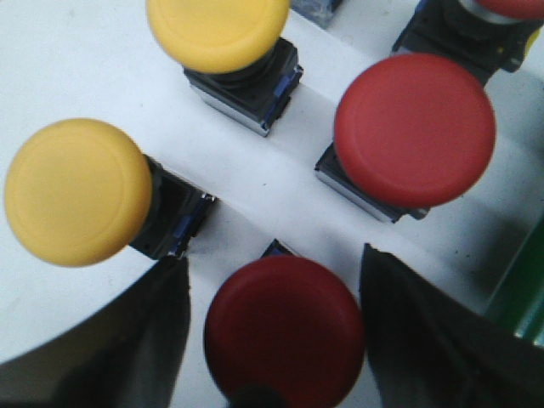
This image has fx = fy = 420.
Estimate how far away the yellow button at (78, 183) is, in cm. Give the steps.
Actual size ~ 3.7 cm
Opposite edges: (78, 119), (78, 265)
Size in the image = 265 - 119 = 146 px
Distance from the camera = focal length * actual size / size in the image = 420 * 3.7 / 146 = 10.6 cm
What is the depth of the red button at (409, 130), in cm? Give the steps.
Actual size ~ 3.7 cm
Opposite edges: (335, 130), (495, 130)
Size in the image = 495 - 335 = 160 px
Distance from the camera = focal length * actual size / size in the image = 420 * 3.7 / 160 = 9.7 cm
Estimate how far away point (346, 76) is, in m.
0.18
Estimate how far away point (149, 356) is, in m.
0.09
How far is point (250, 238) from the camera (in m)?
0.17
